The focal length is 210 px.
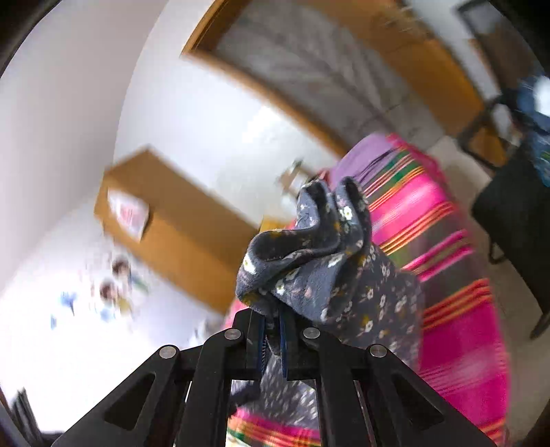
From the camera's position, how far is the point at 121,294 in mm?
1592

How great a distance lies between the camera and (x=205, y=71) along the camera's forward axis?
114.1 centimetres

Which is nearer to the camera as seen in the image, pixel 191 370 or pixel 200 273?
pixel 191 370

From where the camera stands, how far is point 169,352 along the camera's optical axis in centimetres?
6.2

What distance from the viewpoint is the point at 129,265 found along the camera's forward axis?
1789mm

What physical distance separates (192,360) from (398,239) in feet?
1.050

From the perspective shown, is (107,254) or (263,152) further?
(107,254)

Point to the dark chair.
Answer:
[515,213]

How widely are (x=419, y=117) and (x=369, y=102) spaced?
1.458 ft

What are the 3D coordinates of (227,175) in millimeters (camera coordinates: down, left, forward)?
(-516, 397, 1710)

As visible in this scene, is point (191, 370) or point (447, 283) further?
point (447, 283)

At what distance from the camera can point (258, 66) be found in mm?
1276

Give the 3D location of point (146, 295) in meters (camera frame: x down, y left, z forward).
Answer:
(0.583, 1.257, 1.751)

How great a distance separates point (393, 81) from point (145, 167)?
214.0cm

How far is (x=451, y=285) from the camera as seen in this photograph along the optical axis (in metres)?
0.168

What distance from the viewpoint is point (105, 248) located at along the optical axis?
1697 mm

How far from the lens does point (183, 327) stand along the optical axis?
1809 millimetres

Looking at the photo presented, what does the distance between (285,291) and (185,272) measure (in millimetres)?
1678
